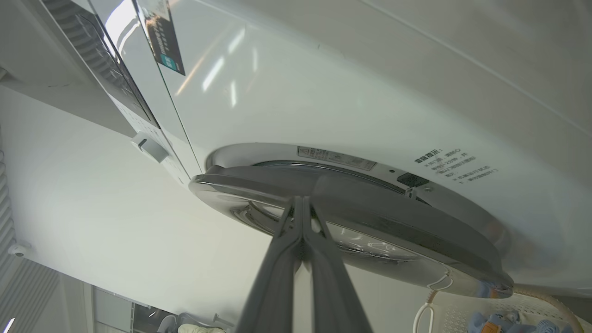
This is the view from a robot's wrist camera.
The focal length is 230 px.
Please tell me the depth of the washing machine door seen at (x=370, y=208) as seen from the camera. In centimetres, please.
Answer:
17.7 cm
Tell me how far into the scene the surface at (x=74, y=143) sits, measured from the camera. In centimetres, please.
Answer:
173.2 cm
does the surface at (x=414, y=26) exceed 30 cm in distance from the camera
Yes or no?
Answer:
no
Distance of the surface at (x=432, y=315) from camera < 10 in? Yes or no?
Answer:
no
